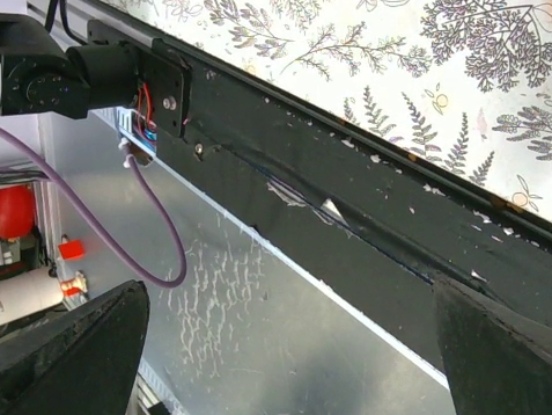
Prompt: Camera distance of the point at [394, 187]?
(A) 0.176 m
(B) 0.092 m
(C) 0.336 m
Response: C

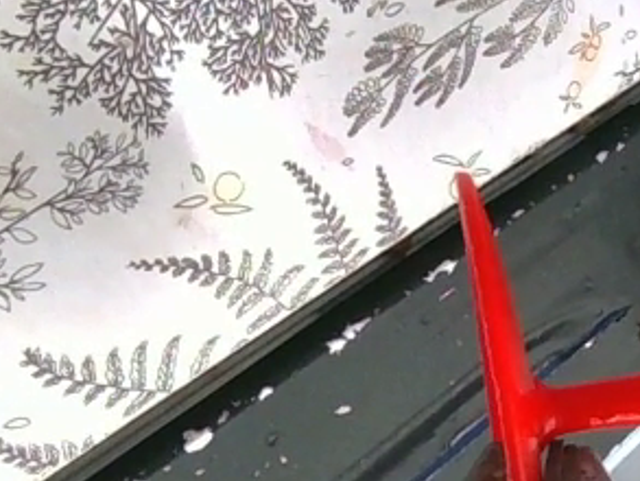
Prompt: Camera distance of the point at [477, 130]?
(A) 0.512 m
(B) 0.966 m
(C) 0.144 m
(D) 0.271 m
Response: D

